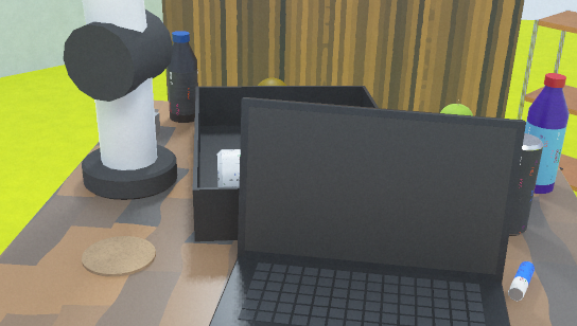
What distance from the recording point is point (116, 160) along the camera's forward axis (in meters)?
1.014

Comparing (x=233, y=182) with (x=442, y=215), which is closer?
(x=442, y=215)

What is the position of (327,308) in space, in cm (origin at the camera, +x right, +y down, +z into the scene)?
(4.2, 15.9, 76.3)

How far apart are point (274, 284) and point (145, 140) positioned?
329mm

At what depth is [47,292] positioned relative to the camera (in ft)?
2.642

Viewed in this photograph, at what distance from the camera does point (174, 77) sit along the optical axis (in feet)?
4.108

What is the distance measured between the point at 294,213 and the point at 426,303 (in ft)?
0.611

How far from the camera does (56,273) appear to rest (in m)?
0.840

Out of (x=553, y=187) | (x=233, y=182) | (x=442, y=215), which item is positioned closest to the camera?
(x=442, y=215)

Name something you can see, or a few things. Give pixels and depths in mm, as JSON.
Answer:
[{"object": "bottle", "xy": [182, 79], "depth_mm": 1252}, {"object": "coaster", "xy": [118, 256], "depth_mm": 868}, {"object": "battery", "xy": [521, 281], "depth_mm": 808}]

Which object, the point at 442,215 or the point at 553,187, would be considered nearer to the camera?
the point at 442,215

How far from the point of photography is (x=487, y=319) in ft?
2.463

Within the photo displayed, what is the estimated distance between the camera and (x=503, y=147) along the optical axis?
0.776 meters

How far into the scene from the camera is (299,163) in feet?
2.678

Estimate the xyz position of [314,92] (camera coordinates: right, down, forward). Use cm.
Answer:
(4.7, -12.6, 126.2)

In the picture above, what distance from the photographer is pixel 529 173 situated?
2.937 feet

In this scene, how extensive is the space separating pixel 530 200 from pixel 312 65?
31.28 inches

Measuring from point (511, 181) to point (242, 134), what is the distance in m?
0.312
